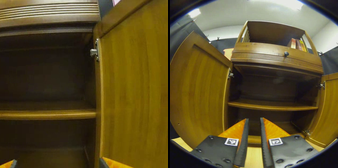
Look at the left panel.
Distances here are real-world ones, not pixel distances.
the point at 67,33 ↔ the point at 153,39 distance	26 centimeters.
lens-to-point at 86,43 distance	59 centimeters.
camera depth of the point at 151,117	19 centimeters.
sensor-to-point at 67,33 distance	40 centimeters.
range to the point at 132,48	24 centimeters.
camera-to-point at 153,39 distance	18 centimeters.
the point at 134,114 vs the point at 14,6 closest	The point at 134,114.
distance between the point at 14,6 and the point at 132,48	32 centimeters.
